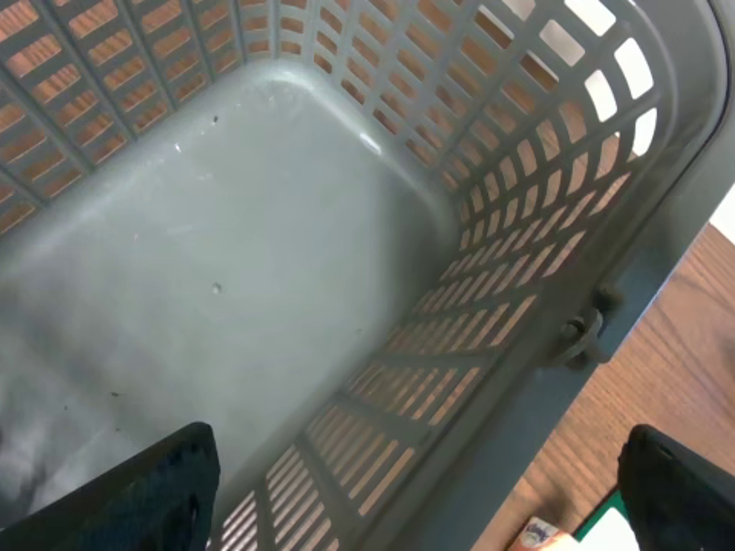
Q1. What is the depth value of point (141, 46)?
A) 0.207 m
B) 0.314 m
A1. B

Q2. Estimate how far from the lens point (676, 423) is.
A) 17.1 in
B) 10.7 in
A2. A

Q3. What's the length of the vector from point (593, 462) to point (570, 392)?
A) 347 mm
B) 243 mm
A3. A

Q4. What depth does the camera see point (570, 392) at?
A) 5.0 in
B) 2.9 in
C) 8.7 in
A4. A

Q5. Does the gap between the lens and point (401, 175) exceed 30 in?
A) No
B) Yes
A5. A

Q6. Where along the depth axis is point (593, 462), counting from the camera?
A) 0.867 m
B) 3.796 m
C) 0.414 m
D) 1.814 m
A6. C

